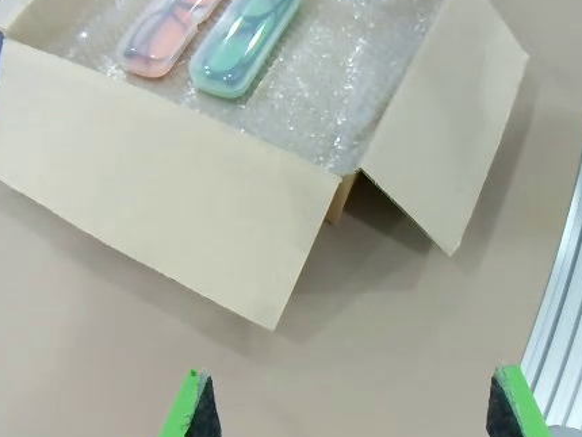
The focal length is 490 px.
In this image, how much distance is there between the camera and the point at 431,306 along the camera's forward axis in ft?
1.320

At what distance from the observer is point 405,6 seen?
46.4 centimetres

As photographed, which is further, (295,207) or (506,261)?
(506,261)

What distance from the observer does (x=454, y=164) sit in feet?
1.238

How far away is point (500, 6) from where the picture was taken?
1.703ft

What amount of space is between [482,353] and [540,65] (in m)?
0.333

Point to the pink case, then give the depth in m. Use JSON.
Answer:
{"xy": [173, 19], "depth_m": 0.469}

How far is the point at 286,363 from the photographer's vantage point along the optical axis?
0.387 m

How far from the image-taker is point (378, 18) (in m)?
0.479

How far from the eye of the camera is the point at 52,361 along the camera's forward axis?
1.258 feet

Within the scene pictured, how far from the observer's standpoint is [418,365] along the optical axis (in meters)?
0.386

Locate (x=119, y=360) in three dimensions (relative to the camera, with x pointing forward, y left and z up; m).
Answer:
(0.386, 0.146, -0.117)

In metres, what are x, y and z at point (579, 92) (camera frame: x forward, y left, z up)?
(0.481, -0.327, 0.150)

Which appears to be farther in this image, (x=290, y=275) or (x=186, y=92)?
(x=186, y=92)

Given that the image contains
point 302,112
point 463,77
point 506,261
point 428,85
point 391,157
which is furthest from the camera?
point 302,112

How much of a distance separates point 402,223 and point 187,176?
19.2 centimetres

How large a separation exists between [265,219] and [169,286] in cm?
11.7

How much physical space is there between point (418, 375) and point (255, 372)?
13.6cm
